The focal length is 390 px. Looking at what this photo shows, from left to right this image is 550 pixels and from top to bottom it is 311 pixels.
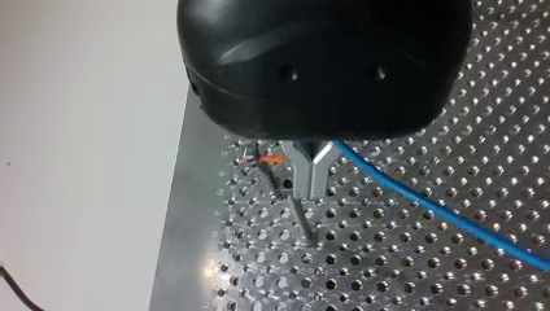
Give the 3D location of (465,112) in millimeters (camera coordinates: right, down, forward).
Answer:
(172, -48, 364)

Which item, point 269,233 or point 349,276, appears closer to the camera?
point 349,276

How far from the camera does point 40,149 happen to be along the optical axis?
16.96 inches

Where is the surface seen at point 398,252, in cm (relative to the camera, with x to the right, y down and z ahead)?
(9.8, 7.2, 32.2)

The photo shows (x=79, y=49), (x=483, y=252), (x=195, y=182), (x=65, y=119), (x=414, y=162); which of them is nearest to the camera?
(x=483, y=252)

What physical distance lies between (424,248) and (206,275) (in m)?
0.18

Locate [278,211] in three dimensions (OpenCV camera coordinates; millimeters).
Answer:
(0, 43, 352)

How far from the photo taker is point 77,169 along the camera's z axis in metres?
0.41

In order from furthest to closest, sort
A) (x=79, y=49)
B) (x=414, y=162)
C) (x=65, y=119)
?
(x=79, y=49), (x=65, y=119), (x=414, y=162)

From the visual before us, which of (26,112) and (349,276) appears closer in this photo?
(349,276)

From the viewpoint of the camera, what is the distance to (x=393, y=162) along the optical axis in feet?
1.16

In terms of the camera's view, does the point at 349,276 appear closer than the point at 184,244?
Yes

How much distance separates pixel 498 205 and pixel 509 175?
0.03 m

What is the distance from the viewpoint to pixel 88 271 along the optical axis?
0.36 m

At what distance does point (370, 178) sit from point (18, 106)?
409 millimetres

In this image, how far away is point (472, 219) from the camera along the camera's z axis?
324mm

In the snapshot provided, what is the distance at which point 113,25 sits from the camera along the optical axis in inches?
19.95

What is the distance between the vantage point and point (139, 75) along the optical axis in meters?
0.46

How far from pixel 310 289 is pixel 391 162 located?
132 millimetres

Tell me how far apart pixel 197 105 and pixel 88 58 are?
177 millimetres

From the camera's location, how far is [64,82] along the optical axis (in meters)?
0.47

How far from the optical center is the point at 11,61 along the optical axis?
1.639 ft
